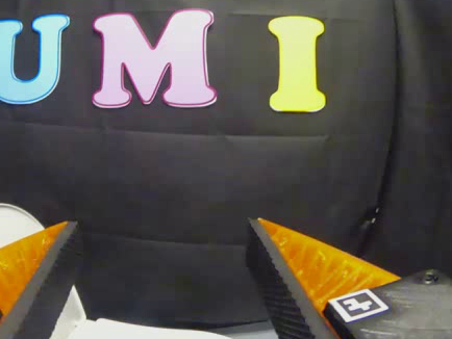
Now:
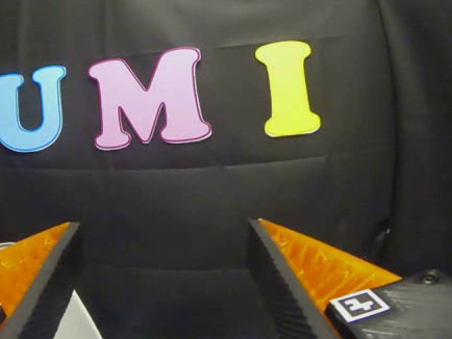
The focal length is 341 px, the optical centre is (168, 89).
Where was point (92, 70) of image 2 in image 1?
[97, 22]
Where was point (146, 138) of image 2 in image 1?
[147, 99]
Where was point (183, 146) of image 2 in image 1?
[185, 110]
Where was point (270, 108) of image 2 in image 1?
[277, 81]
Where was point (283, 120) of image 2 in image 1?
[289, 94]
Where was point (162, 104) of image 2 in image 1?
[169, 65]
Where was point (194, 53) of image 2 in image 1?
[206, 16]
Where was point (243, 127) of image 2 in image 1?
[248, 97]
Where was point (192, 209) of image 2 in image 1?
[185, 177]
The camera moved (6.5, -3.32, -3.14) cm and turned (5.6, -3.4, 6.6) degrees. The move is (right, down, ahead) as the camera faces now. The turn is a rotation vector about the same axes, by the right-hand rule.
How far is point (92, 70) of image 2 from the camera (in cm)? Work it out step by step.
In image 1: (97, 22)
Lens distortion: too large to triangulate
Depth ≈ 100.1 cm
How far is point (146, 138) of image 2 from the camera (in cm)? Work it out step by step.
In image 1: (147, 99)
Lens distortion: too large to triangulate
Depth ≈ 91.6 cm
